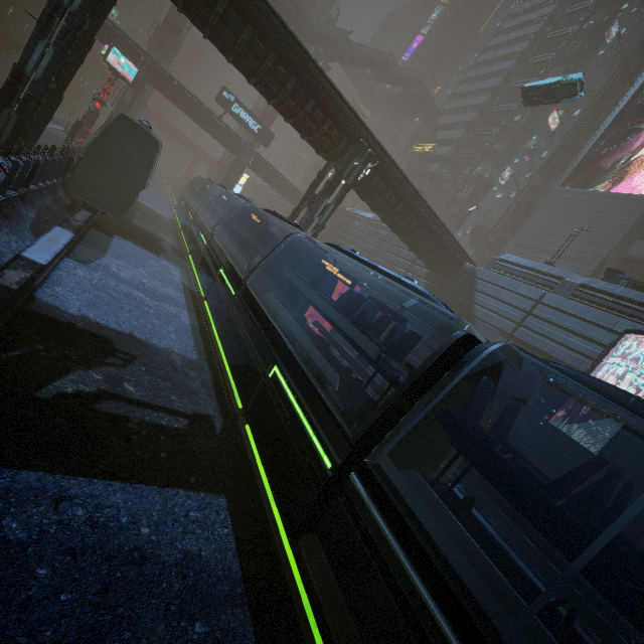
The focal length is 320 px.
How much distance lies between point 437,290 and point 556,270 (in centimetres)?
837

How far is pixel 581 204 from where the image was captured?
33375mm

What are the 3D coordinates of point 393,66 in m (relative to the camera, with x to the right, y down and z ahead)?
(11.40, -40.40, 51.00)

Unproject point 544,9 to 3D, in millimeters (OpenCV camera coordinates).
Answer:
(33312, -46696, 48125)

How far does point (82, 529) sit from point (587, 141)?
183 feet

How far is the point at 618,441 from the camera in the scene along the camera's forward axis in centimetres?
1600

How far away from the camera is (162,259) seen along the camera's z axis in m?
20.5

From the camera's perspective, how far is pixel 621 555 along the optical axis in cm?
321

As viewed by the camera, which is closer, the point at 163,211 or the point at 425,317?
the point at 425,317

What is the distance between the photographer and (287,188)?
47.5 meters

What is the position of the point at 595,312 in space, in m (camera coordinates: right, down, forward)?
(15.99, -0.56, 18.84)

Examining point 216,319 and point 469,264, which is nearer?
point 216,319

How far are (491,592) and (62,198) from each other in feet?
73.3

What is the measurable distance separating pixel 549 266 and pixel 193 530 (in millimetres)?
26286

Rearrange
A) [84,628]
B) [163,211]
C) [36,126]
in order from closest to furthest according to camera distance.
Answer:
1. [84,628]
2. [36,126]
3. [163,211]

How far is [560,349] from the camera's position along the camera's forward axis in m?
19.2

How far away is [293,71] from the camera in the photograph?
16.1 meters

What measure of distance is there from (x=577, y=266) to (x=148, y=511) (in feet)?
127

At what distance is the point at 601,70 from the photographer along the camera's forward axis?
1586 inches

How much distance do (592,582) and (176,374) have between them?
10081 millimetres

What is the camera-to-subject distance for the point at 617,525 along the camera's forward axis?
2982mm

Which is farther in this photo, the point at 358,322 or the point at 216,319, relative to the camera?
the point at 216,319

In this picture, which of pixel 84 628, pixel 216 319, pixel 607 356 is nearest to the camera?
pixel 84 628
